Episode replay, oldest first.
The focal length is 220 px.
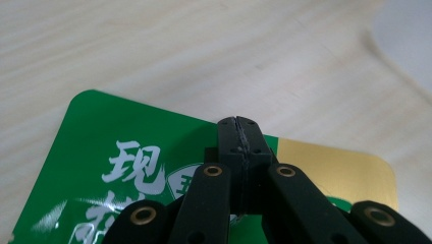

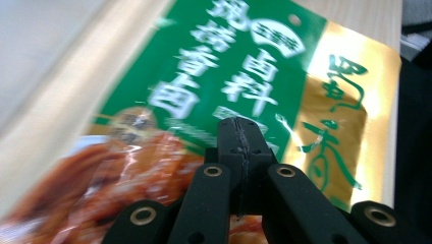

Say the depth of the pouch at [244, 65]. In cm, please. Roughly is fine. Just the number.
14
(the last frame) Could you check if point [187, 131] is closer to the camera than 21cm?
Yes
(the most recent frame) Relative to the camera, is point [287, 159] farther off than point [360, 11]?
No
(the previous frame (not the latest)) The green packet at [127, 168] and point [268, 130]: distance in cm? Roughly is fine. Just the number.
7
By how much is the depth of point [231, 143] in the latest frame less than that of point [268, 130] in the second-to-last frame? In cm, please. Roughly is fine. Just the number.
4
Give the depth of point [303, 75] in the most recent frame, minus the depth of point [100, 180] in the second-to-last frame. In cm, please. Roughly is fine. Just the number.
6
